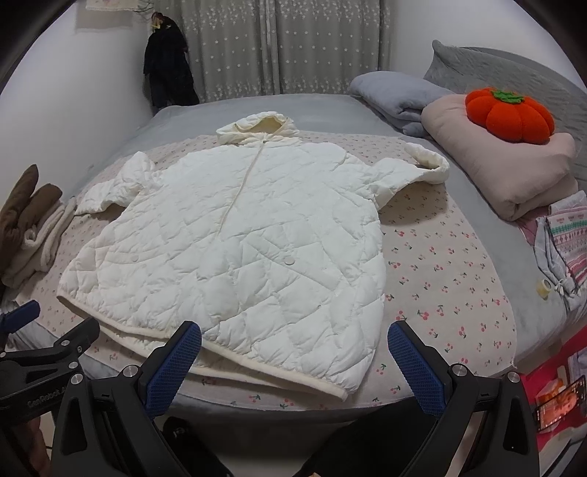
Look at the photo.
Prompt: nearer the camera? point (437, 313) or the hem seen at (271, 370)
Response: hem seen at (271, 370)

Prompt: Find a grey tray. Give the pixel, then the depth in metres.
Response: No grey tray in view

